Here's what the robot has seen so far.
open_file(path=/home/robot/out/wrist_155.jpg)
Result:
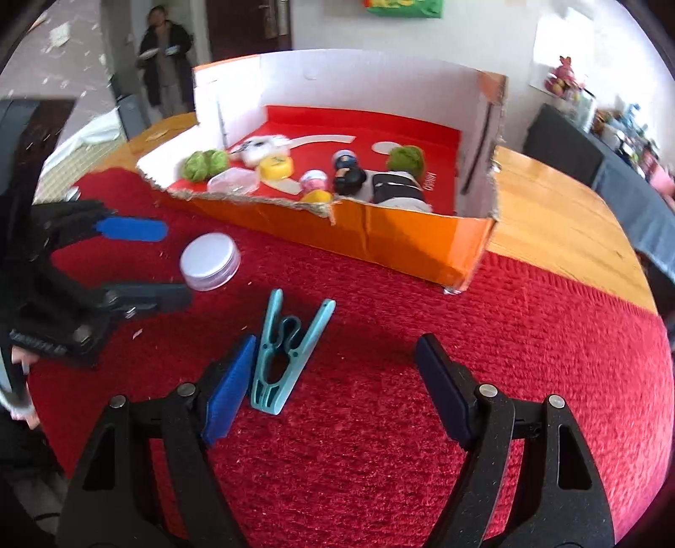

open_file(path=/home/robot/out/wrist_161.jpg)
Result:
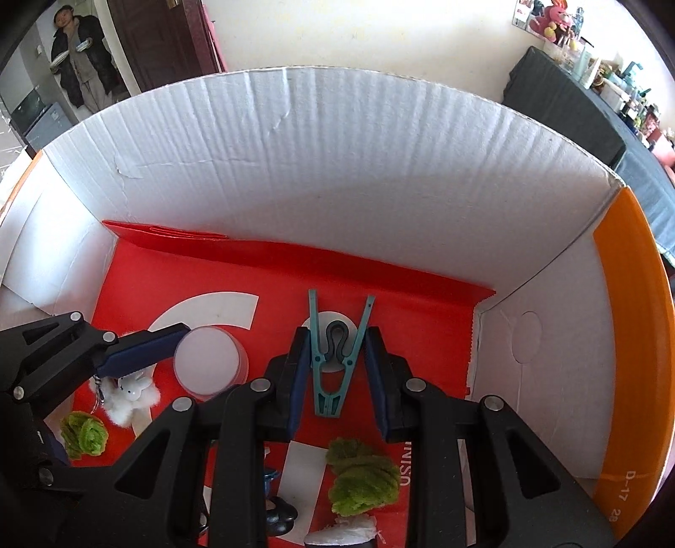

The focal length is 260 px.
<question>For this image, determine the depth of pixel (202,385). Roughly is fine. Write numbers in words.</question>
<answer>ten centimetres</answer>
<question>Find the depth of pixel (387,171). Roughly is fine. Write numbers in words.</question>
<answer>seven centimetres</answer>
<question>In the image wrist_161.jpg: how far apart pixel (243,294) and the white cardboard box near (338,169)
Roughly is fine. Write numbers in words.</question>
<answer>nine centimetres</answer>
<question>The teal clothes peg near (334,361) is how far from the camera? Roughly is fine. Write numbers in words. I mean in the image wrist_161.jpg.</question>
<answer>twelve centimetres</answer>
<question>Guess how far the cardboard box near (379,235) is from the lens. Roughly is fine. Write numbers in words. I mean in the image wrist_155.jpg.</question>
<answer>twelve centimetres</answer>
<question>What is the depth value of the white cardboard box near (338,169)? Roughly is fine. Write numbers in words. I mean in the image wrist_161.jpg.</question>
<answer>eight centimetres</answer>
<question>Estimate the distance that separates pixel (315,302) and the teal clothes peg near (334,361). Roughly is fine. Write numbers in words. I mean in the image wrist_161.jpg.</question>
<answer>three centimetres</answer>
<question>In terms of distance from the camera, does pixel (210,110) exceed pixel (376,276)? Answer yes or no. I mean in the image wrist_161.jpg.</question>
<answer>no</answer>
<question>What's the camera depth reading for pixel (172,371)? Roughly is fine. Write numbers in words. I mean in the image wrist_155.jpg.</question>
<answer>eleven centimetres</answer>
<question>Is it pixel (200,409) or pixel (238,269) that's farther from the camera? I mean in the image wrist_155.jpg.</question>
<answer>pixel (238,269)</answer>
